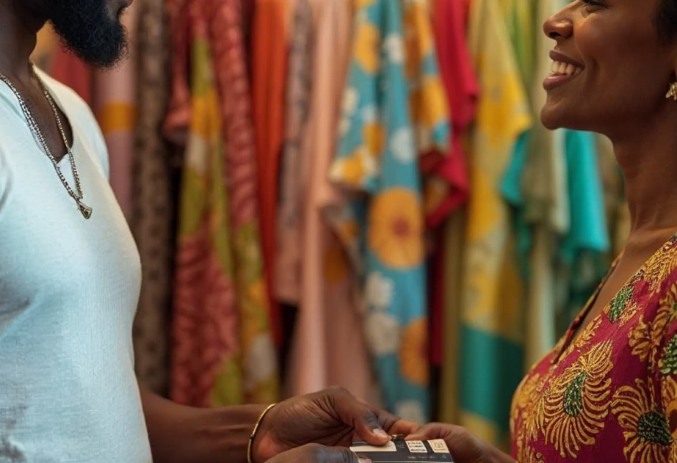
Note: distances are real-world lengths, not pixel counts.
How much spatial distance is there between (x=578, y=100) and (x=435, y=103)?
96 cm

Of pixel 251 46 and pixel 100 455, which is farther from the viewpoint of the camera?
pixel 251 46

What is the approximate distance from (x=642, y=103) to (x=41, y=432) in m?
0.72

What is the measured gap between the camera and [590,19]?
1.50m

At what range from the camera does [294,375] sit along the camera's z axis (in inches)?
100.0

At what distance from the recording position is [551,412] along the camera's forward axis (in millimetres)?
1401

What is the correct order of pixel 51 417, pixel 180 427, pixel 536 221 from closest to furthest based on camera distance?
pixel 51 417 → pixel 180 427 → pixel 536 221

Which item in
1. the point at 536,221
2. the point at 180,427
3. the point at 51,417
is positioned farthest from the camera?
the point at 536,221

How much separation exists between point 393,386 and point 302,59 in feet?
2.09

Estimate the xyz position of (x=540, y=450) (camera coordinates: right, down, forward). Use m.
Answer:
(0.21, 0.23, 1.41)

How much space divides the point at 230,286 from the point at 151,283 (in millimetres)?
158

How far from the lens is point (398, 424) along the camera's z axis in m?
1.71

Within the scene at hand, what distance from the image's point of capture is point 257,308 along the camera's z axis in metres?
2.53

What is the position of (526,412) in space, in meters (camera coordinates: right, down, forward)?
(0.21, 0.20, 1.51)

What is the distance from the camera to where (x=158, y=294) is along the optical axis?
8.44 feet

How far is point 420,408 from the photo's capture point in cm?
249

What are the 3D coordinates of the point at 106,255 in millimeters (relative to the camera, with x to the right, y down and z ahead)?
(-235, 24, 1362)

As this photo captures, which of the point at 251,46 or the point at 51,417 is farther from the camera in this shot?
the point at 251,46

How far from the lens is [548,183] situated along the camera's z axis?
2.45 m

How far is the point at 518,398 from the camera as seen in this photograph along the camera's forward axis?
1613mm

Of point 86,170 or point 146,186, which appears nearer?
point 86,170

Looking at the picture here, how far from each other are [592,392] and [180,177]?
1.47 metres

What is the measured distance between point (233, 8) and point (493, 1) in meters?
0.49
